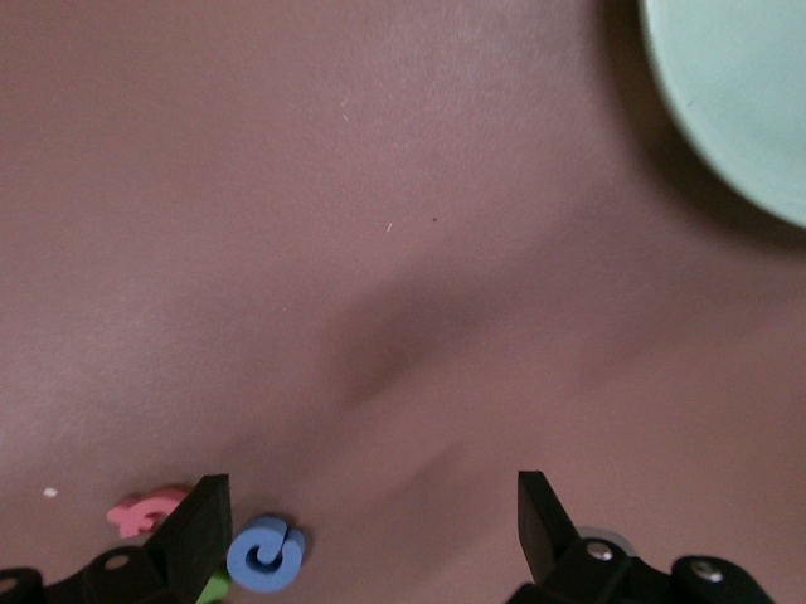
[request] Looking at this frame, how far are the fingertips from the mint green plate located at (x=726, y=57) in cm? Round it. Format: JSON
[reply] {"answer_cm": 21}
